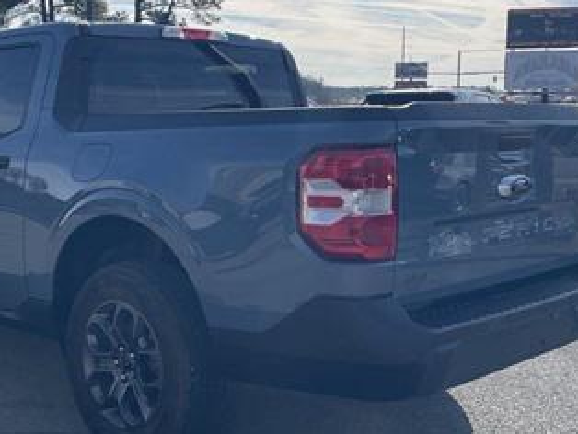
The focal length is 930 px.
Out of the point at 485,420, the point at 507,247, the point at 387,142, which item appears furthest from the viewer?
the point at 485,420

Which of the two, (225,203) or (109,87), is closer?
(225,203)

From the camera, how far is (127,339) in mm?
3943

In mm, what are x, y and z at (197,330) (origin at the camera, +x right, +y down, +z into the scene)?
(-367, 454, 3716)

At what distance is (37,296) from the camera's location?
4389mm

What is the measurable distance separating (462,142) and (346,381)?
1.02 m

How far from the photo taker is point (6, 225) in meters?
4.49

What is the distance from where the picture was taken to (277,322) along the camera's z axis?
3409 millimetres

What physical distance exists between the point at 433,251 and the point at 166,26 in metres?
2.10

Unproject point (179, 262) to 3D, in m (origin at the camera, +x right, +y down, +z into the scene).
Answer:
(-0.45, 0.18, 3.78)

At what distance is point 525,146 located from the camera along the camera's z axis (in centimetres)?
398

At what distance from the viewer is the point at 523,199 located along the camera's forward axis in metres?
4.00

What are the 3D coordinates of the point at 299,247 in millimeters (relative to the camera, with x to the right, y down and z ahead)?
(34, 108, 3323)

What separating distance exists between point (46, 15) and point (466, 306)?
3652 centimetres

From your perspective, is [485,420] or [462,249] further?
[485,420]

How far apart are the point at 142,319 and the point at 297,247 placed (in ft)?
2.83

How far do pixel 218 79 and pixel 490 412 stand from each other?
7.23 ft

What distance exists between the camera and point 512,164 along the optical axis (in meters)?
3.91

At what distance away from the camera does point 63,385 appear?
5042 mm

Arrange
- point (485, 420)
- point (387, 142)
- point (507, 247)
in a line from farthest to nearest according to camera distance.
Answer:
point (485, 420), point (507, 247), point (387, 142)

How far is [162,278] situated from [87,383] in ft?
2.25

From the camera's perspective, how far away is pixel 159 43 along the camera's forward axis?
472 cm

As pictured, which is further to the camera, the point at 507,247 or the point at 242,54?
the point at 242,54
